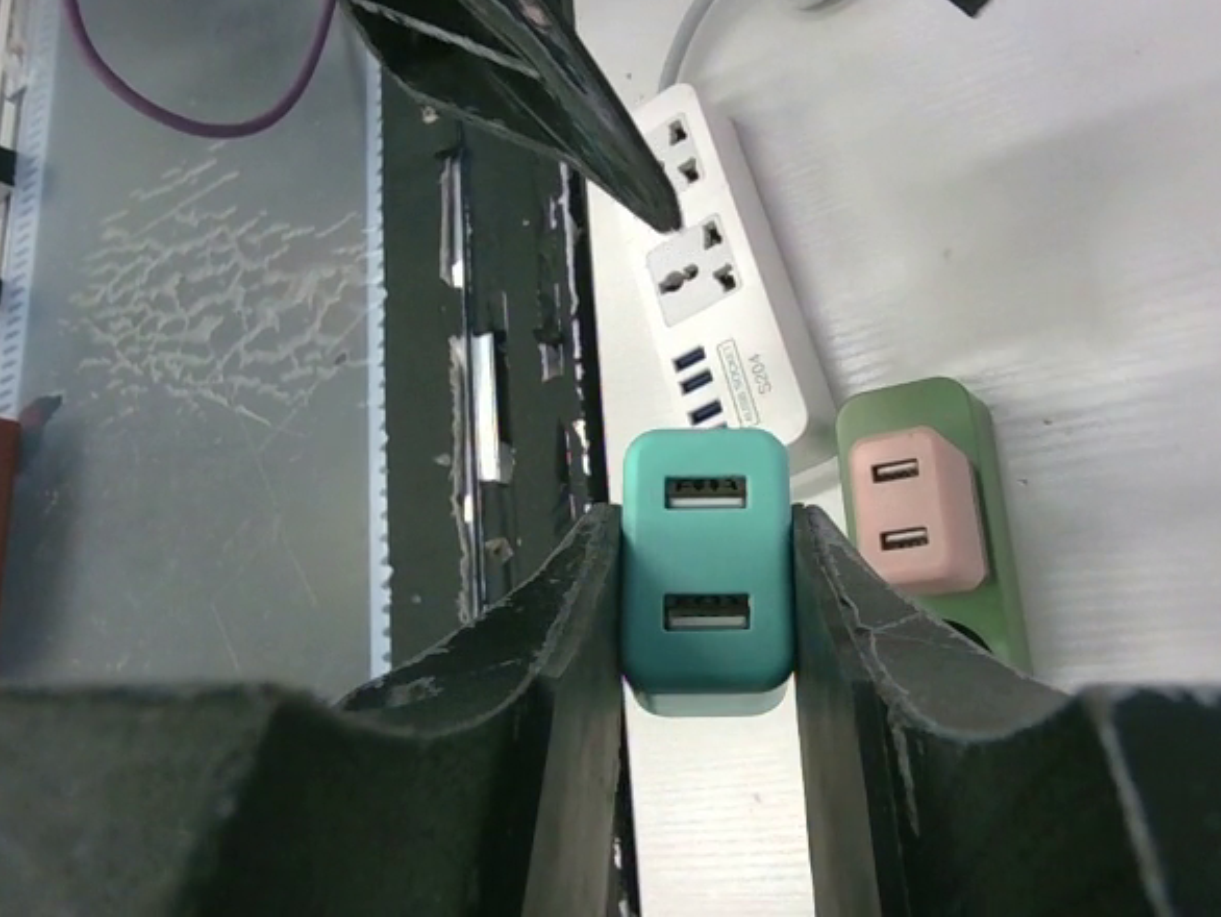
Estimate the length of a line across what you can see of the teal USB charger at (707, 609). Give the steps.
Physical size: about 4.1 cm
Edges: (707, 430), (707, 713)
Size in the image = 713 - 430 = 283 px
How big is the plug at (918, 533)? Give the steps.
Physical size: about 4.2 cm
Edges: (905, 431), (927, 594)
Size in the image = sqrt((927 - 905)^2 + (594 - 431)^2) = 164 px
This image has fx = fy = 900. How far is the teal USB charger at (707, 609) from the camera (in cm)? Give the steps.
Distance from the camera = focal length * physical size / size in the image = 900 * 4.1 / 283 = 13.0 cm
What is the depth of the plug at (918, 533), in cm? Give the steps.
Distance from the camera = focal length * physical size / size in the image = 900 * 4.2 / 164 = 23.0 cm
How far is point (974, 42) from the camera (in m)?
0.33
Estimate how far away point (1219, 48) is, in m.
0.29
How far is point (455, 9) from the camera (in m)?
0.17
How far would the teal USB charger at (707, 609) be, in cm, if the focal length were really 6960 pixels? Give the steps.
Distance from the camera = focal length * physical size / size in the image = 6960 * 4.1 / 283 = 100.8 cm
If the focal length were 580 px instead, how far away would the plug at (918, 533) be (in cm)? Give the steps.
Distance from the camera = focal length * physical size / size in the image = 580 * 4.2 / 164 = 14.9 cm
